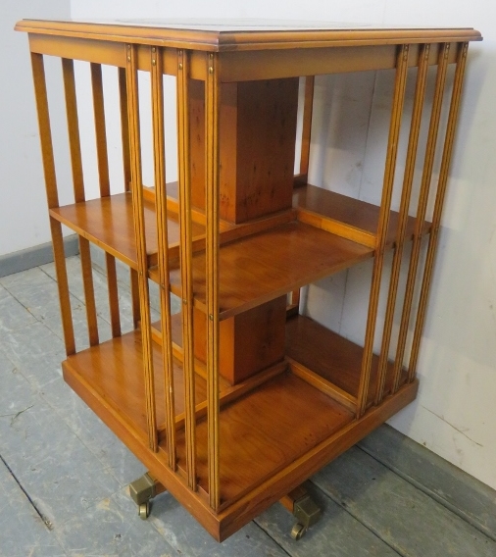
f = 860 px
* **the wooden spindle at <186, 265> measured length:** 0.62 meters
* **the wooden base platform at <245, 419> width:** 0.41 meters
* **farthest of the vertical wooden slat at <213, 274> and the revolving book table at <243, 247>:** the revolving book table
